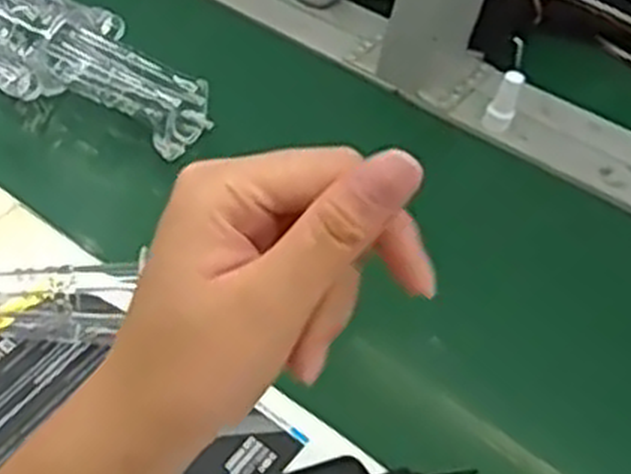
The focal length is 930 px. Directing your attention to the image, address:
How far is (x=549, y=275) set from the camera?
83.1 centimetres

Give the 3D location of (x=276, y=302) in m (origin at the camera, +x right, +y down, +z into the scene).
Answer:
(-0.012, 0.018, 0.266)

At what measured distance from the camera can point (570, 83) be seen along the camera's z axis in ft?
2.943

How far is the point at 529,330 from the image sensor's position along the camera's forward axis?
838 mm

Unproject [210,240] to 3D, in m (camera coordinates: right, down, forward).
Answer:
(-0.030, 0.001, 0.267)

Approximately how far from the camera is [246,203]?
273 millimetres

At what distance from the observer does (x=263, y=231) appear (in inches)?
10.82

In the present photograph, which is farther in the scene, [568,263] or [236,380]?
[568,263]

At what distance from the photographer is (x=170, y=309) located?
268 millimetres

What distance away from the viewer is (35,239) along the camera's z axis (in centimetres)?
62.7

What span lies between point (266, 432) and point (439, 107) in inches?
13.84

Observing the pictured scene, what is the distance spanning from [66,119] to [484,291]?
0.385 meters

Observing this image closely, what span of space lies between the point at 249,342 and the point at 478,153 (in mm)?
616

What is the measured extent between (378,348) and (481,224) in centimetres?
13.9

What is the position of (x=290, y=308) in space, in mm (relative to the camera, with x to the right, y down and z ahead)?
(-8, 20, 267)

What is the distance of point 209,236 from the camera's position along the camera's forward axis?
0.878ft

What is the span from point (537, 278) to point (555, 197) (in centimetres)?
6.8

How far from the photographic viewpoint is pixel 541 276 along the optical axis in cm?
83.5

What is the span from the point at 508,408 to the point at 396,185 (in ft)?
1.985
